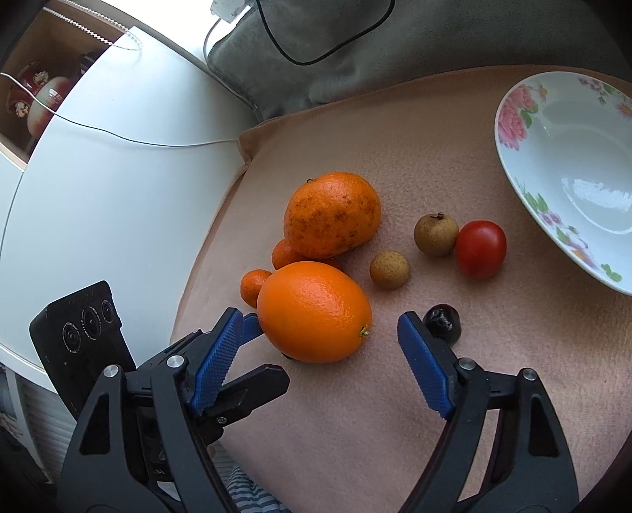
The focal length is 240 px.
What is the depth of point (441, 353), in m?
0.073
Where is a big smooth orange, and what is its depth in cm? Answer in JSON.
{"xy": [314, 312], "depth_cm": 12.4}
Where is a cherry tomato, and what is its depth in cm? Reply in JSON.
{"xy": [481, 249], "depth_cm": 10.7}
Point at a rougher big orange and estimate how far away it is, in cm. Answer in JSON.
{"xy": [332, 215], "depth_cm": 14.6}
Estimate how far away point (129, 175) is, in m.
0.277
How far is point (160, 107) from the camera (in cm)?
28.7
